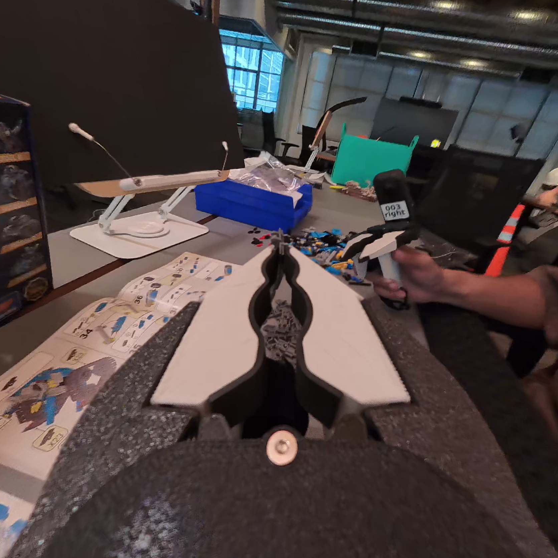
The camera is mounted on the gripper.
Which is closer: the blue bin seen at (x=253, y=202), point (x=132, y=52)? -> point (x=132, y=52)
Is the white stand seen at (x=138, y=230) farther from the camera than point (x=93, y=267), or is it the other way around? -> white stand seen at (x=138, y=230)
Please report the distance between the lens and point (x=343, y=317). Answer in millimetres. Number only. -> 88
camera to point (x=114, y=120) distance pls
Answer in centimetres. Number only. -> 38.3
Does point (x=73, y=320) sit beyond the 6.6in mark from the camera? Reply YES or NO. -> YES
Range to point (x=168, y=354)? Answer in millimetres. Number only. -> 76
